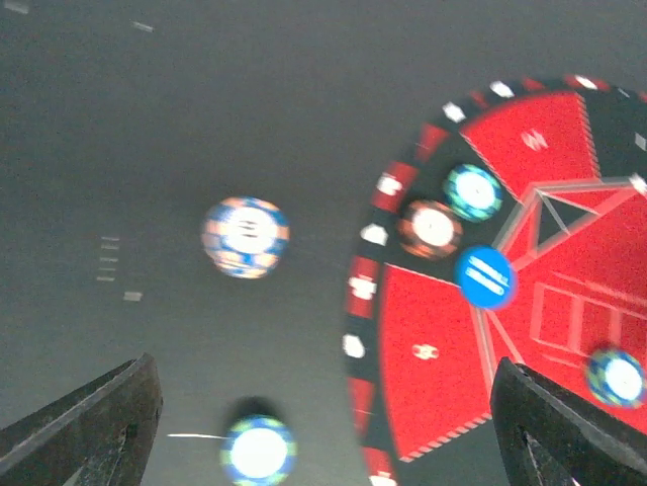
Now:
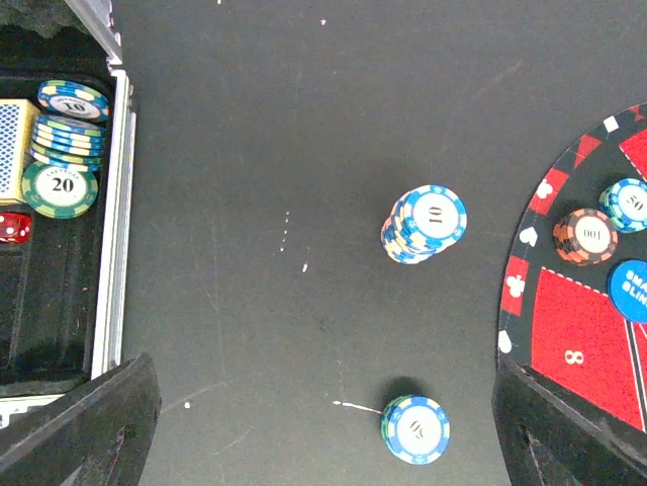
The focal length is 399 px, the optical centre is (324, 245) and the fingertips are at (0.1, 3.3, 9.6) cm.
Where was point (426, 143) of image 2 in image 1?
[260, 145]
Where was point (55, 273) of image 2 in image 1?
out of view
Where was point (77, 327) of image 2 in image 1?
out of view
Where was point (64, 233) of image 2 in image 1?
out of view
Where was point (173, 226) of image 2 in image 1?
out of view
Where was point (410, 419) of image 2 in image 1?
[247, 444]
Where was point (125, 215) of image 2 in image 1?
out of view
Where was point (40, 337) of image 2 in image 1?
out of view
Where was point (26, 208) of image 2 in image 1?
out of view
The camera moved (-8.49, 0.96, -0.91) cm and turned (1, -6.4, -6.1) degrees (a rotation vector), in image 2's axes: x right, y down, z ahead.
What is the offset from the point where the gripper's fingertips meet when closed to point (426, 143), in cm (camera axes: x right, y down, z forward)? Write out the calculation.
Match in image 1: (260, 145)
Lens distortion: small
Without the rotation = (260, 145) rotated by (-1, 6.4, 6.1) degrees = (316, 150)
Parallax in x = 316 - 426 = -110 px
Pixels from centre = 316 - 324 = -8 px
Depth = (focal length * move right - pixels from centre * move ahead) / parallax = (399 * (-8.49) - (-8) * (-0.91)) / (-110) = (-3387.51 - 7.28) / (-110) = -3394.79 / (-110) = 30.9 cm
Right of the camera = (x - centre x) * depth / focal length = (426 - 324) * 30.9 / 399 = 7.9 cm
Down from the camera = (y - centre y) * depth / focal length = (143 - 245) * 30.9 / 399 = -7.9 cm
From the fingertips = (right, down, depth) - fingertips = (7.9, -7.9, 30.9) - (0.1, 3.3, 9.6) = (7.8, -11.2, 21.3) cm
If I closed now, would that point be between the fingertips? no
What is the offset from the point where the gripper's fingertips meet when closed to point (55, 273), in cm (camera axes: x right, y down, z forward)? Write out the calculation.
Match in image 1: out of view, so can't triangulate
Estimated depth: about 24.5 cm
Right of the camera: about -16.8 cm
Down from the camera: about 1.8 cm
From the fingertips = (right, down, depth) - fingertips = (-16.8, 1.8, 24.5) - (0.1, 3.3, 9.6) = (-16.9, -1.5, 14.9) cm
If I closed now, would that point be between the fingertips? no
